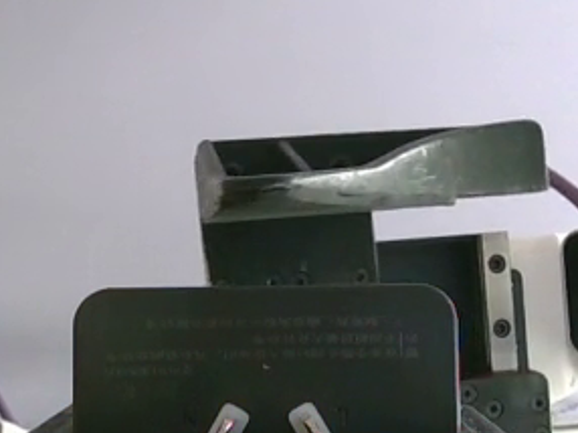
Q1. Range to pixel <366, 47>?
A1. Pixel <366, 47> sits about 29.0 inches away.

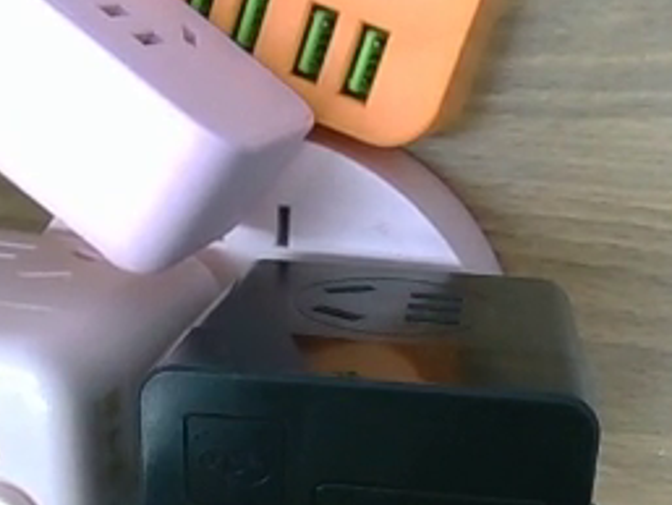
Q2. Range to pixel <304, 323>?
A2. Pixel <304, 323> sits about 5.8 inches away.

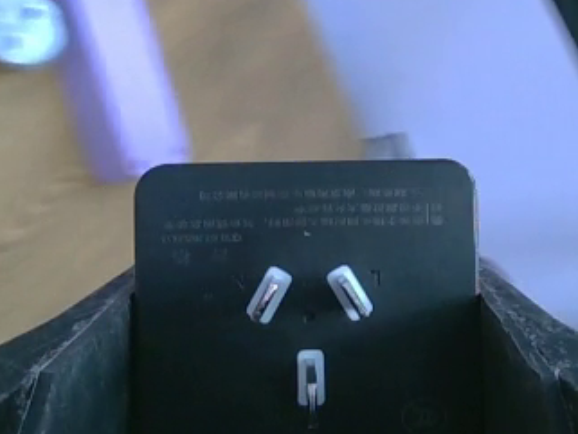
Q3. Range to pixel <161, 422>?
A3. Pixel <161, 422> sits about 4.7 inches away.

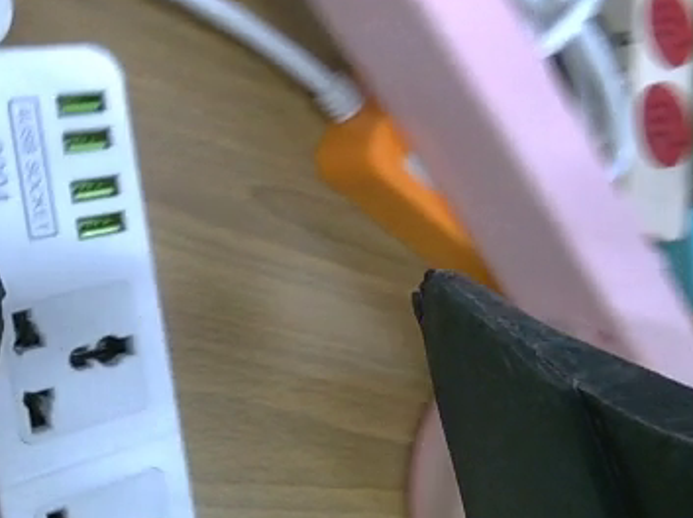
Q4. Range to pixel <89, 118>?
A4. Pixel <89, 118> sits about 7.3 inches away.

